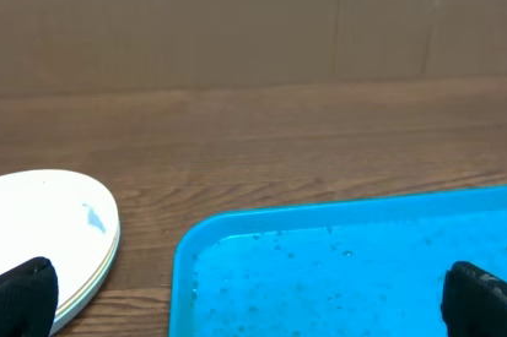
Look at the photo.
Need the left-right offset of the blue tray seen at column 307, row 280 wrt the fingertips.
Answer:
right 41mm
How far in the gripper's pointing direction does the blue tray seen at column 307, row 280 lie beyond the fingertips?
Answer:
approximately 145mm
Which direction along the image's vertical axis must the gripper shift to point at the blue tray seen at column 307, row 280?
Answer:
down
